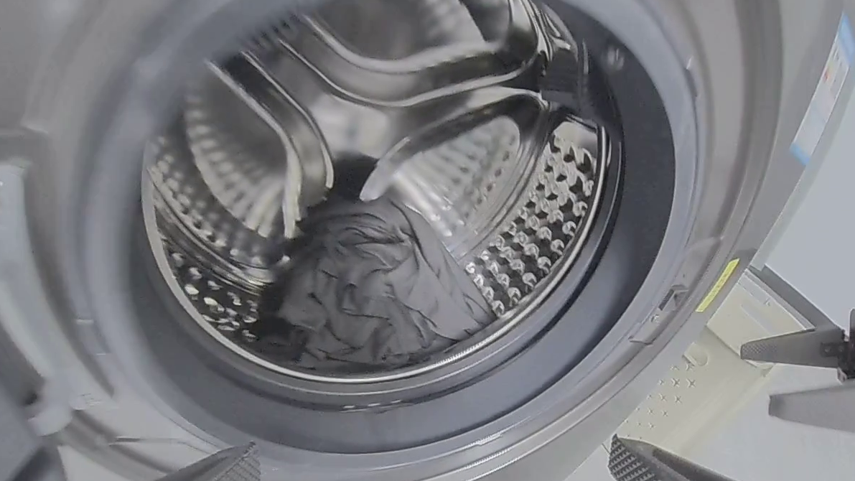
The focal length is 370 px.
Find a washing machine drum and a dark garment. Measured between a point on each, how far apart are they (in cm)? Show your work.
Washing machine drum: at (343, 87), depth ≈ 35.1 cm
Dark garment: at (377, 293), depth ≈ 35.7 cm
Gap in the image plane ≈ 21.0 cm
Depth gap = 35.7 − 35.1 = 0.6 cm
Total distance = √(gap in the image plane² + depth gap²) = √(21.0² + 0.6²) = 21.0 cm
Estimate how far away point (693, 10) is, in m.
0.119
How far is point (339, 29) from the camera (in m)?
0.330
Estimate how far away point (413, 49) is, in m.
0.361
